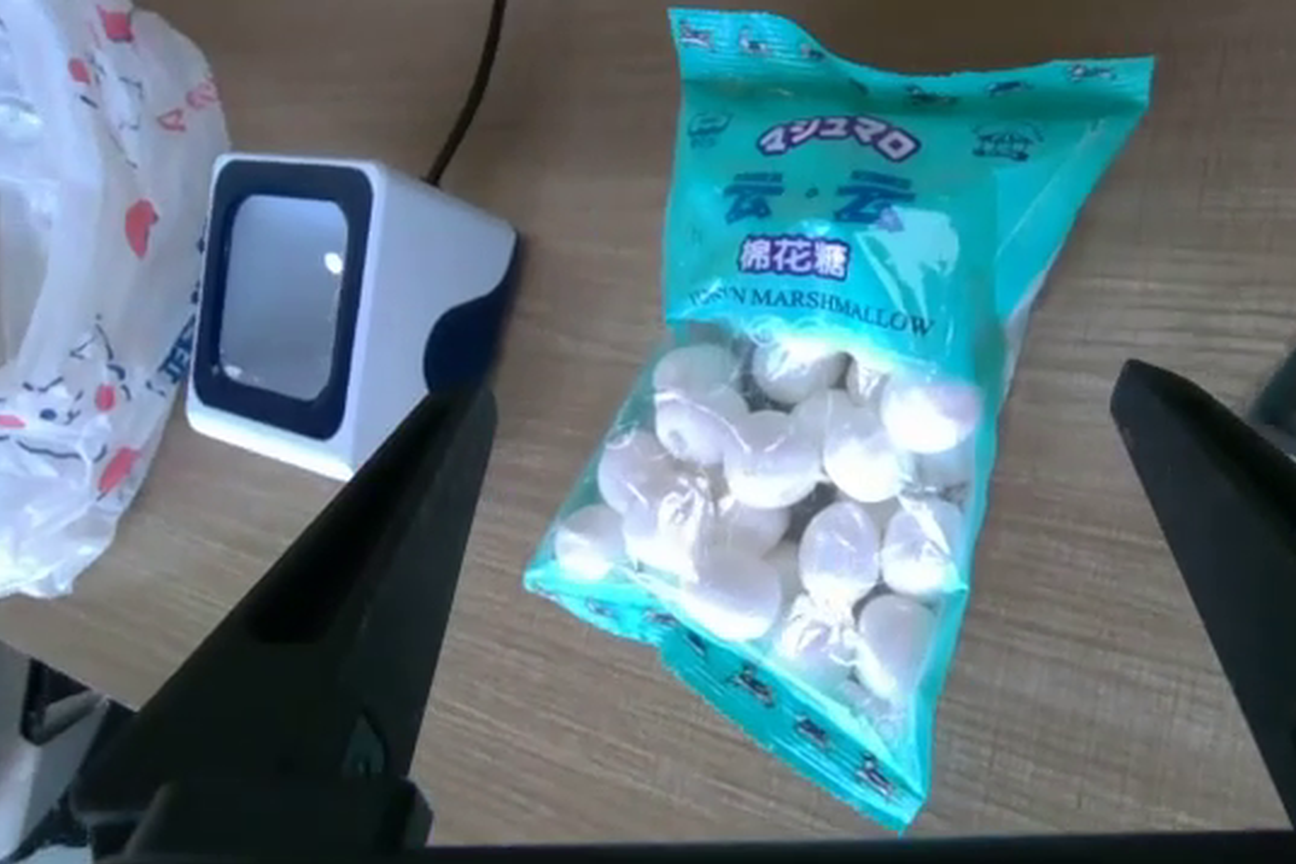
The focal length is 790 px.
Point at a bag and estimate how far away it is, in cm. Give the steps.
Position in the image: (768, 527)
Edges: (706, 696), (904, 75)
Apparent size = sqrt((904 - 706)**2 + (696 - 75)**2) = 652 px
Physical size ~ 17.4 cm
Depth = focal length * physical size / apparent size = 790 * 17.4 / 652 = 21.1 cm
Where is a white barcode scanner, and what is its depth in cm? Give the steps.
Position in the image: (353, 264)
Edges: (328, 475), (372, 162)
Apparent size = sqrt((372 - 328)**2 + (475 - 162)**2) = 316 px
Physical size ~ 10.2 cm
Depth = focal length * physical size / apparent size = 790 * 10.2 / 316 = 25.5 cm
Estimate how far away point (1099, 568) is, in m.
0.212
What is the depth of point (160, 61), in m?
0.378
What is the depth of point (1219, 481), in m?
0.094
